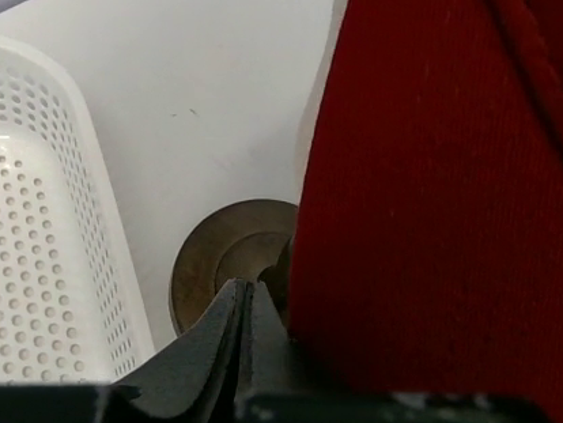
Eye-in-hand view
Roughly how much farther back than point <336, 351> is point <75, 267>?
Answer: Approximately 0.275 meters
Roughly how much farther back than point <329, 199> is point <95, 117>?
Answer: Approximately 0.345 meters
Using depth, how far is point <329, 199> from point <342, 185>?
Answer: Approximately 0.003 meters
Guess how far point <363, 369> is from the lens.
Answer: Approximately 0.103 meters
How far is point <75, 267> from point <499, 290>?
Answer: Approximately 0.342 meters
